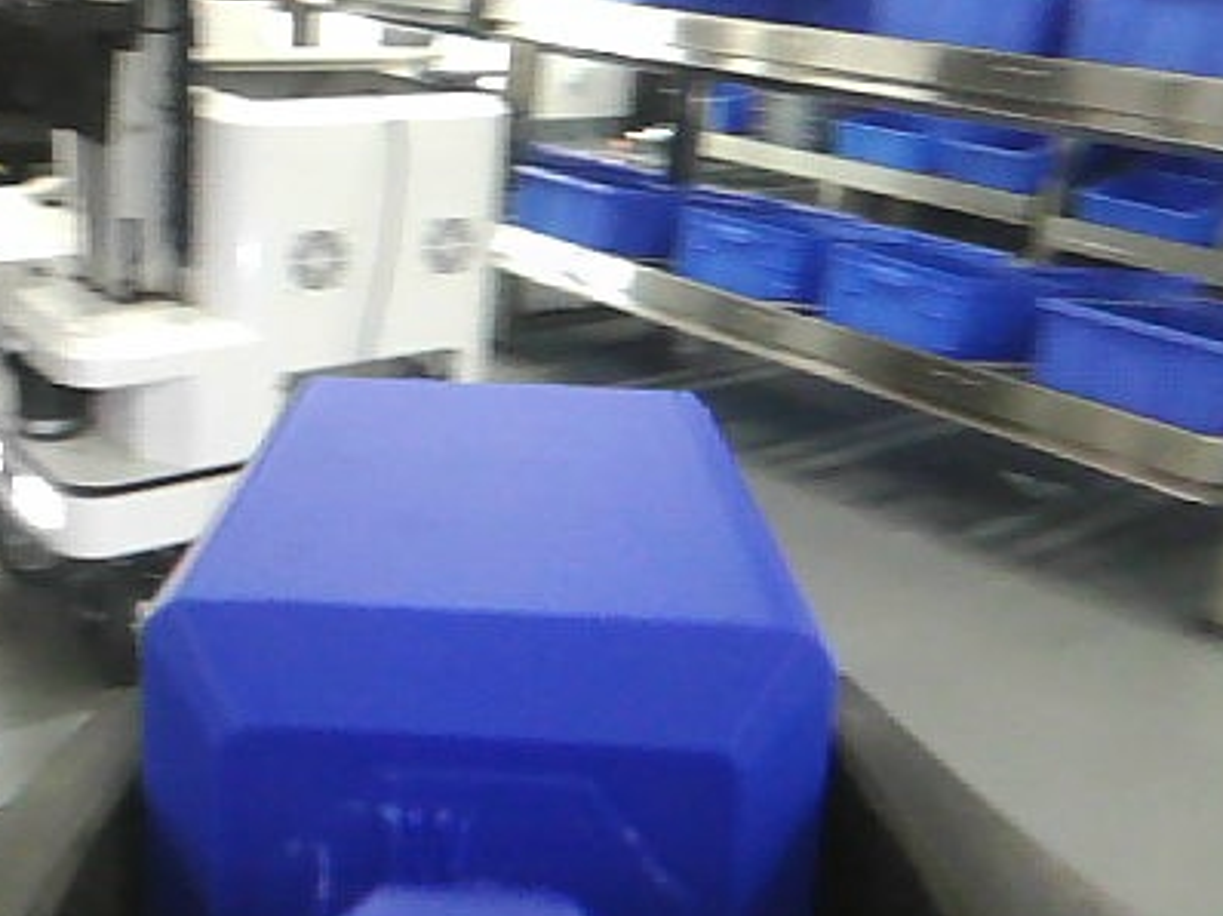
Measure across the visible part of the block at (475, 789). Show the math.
Actual size ≈ 4.3 cm
Opposite edges: (145, 789), (825, 789)
Size in pixels = 825 - 145 = 680 px
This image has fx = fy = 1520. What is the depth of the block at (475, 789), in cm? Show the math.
Distance from the camera = focal length · actual size / size in pixels = 1520 · 4.3 / 680 = 9.6 cm
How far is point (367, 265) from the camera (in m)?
2.181
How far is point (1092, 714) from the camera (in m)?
2.306
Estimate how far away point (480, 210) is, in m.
2.258
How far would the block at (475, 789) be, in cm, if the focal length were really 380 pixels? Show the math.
Distance from the camera = focal length · actual size / size in pixels = 380 · 4.3 / 680 = 2.4 cm
